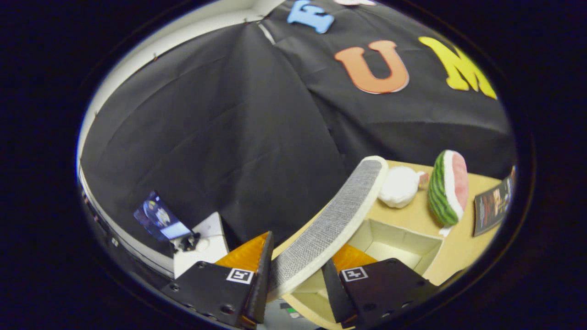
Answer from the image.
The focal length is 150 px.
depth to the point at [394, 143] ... 63.7 cm.
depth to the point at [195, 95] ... 59.9 cm.
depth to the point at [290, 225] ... 106.8 cm.
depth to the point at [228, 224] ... 87.6 cm.
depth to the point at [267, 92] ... 75.6 cm.
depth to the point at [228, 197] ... 85.6 cm.
